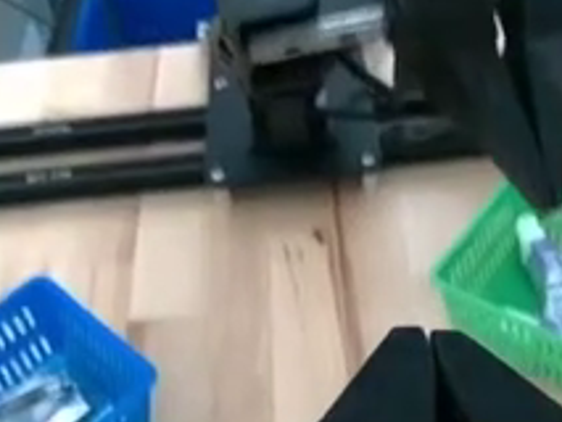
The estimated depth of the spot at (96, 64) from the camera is 75.9 cm.
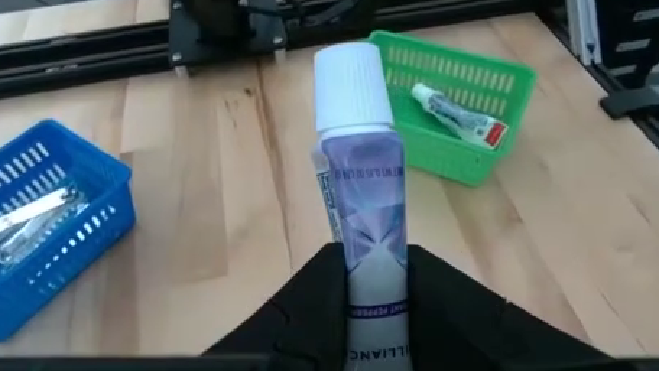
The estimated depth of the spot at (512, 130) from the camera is 35.4 cm.
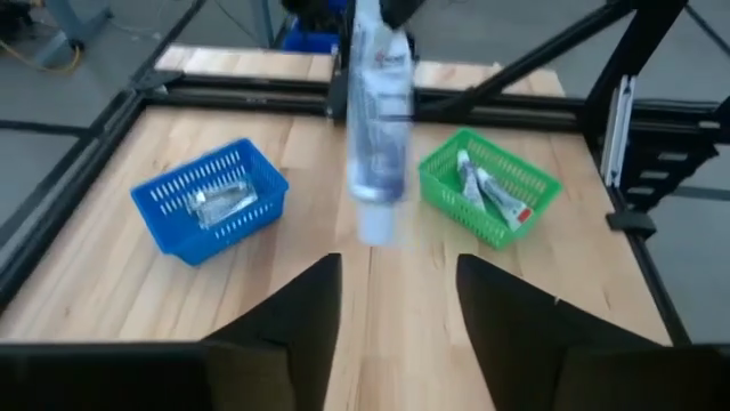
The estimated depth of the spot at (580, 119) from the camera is 59.1 cm.
